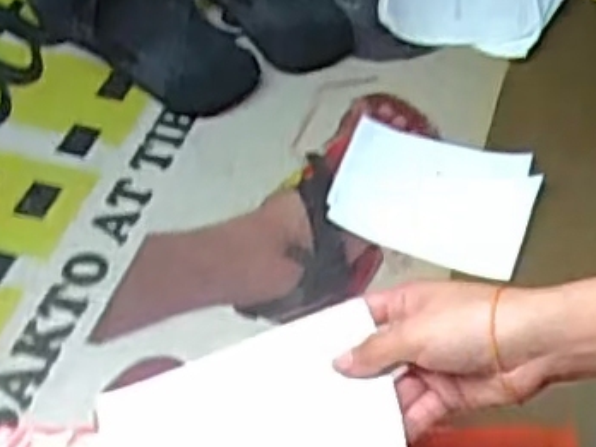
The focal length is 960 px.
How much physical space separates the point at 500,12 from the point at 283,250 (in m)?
0.346

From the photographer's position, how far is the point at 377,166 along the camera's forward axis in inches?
31.11

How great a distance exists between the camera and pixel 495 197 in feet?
2.515

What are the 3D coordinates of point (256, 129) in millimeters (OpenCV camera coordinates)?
(-34, -82, 846)

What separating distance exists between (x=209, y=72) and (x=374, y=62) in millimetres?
149

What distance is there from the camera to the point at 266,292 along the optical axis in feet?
2.442

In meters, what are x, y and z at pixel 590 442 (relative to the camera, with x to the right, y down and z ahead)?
(0.195, 0.147, 0.635)

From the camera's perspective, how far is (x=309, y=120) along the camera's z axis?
853 mm

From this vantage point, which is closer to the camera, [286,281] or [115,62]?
[286,281]

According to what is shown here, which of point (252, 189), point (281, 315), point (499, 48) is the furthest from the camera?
point (499, 48)

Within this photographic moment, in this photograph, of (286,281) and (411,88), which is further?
(411,88)

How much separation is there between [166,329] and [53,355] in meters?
0.076

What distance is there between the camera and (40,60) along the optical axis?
911mm

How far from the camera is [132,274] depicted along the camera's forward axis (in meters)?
0.761

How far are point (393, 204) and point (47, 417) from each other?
286 mm

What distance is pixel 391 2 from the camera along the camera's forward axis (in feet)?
2.990

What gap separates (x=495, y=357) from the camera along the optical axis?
0.478 metres

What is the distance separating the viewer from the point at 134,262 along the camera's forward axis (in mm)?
767

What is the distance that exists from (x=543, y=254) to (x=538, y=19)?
0.752 ft

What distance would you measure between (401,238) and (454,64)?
22.0cm

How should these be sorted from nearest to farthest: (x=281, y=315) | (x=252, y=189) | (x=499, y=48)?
(x=281, y=315), (x=252, y=189), (x=499, y=48)

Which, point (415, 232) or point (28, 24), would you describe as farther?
point (28, 24)

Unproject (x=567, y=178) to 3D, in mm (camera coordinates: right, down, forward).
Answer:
(243, -39, 841)
